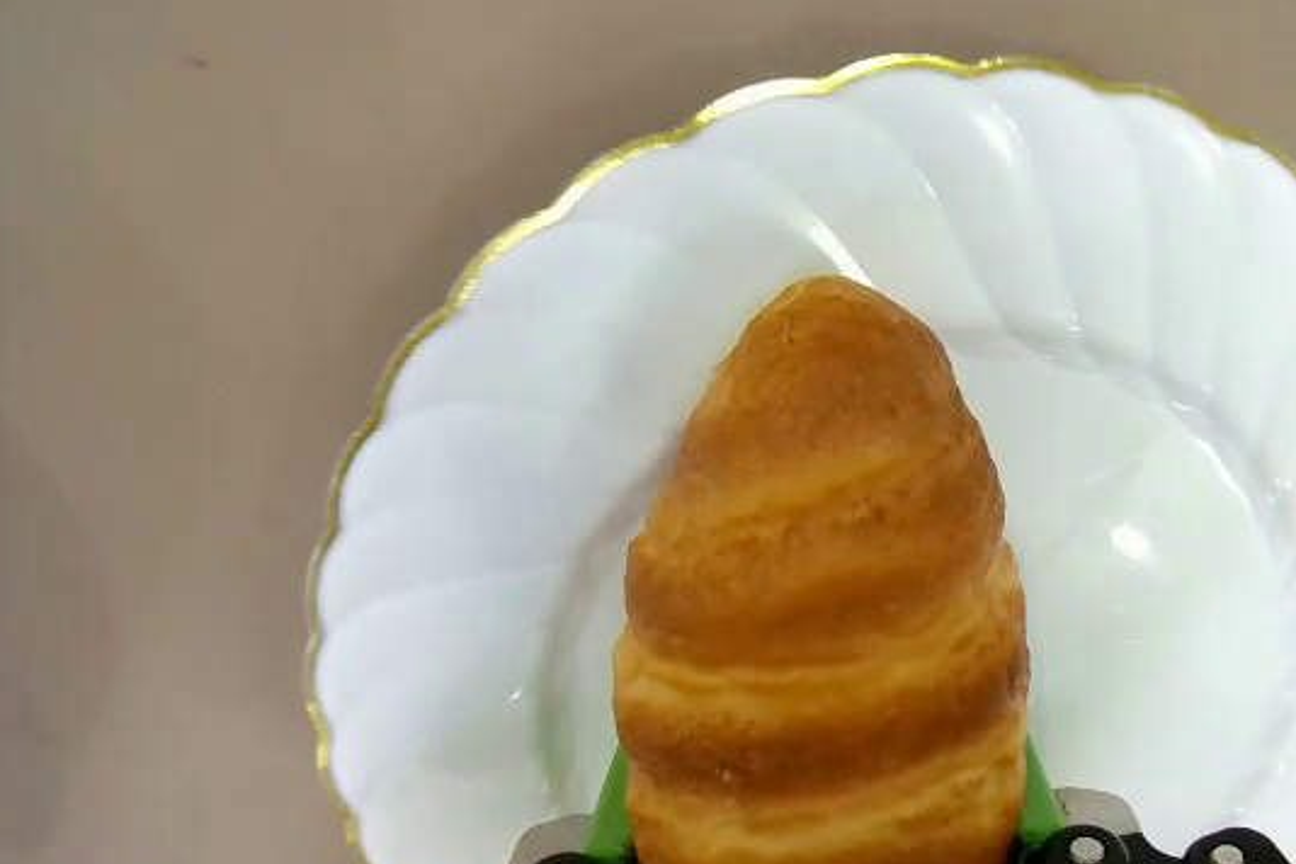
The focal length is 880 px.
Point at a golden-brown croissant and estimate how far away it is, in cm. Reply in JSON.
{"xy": [816, 646], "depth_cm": 10.0}
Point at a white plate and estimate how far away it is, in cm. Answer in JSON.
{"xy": [1192, 525], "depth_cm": 13.4}
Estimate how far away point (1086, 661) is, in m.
0.144
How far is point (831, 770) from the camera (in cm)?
10.0
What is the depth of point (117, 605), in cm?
14.0
